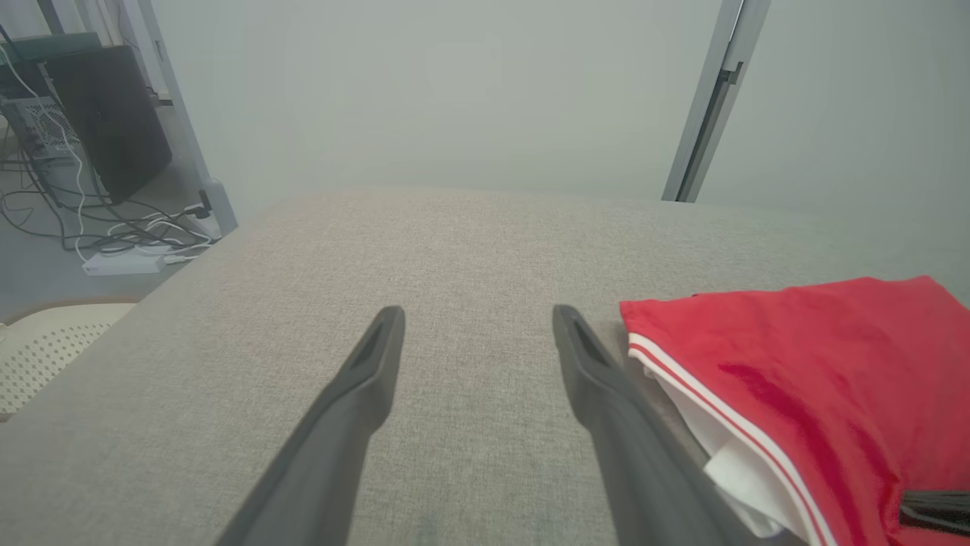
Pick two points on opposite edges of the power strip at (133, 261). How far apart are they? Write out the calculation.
Actual span: about 22.2 cm
Edge pixels: (83, 266), (165, 258)
Span in pixels = sqrt((165 - 83)^2 + (266 - 258)^2) = 82 px
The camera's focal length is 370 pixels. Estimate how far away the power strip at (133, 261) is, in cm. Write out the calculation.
Distance from the camera = focal length * actual span / span in pixels = 370 * 22.2 / 82 = 100.2 cm
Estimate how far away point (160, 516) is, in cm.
15.5
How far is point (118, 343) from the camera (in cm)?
24.6
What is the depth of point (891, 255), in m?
0.353
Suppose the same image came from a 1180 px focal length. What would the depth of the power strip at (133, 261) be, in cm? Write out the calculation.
Distance from the camera = focal length * actual span / span in pixels = 1180 * 22.2 / 82 = 319.5 cm
